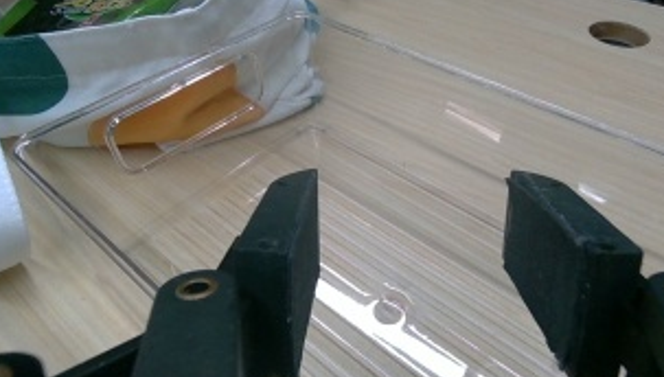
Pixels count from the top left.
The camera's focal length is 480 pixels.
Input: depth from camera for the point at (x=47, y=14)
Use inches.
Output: 13.0 inches
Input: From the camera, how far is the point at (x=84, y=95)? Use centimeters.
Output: 25.7 centimeters
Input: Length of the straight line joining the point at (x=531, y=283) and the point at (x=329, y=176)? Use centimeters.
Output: 19.6 centimeters
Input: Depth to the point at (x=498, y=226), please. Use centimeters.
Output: 24.3 centimeters
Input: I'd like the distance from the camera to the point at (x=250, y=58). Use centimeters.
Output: 27.1 centimeters
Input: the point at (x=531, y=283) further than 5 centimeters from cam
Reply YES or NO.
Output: YES
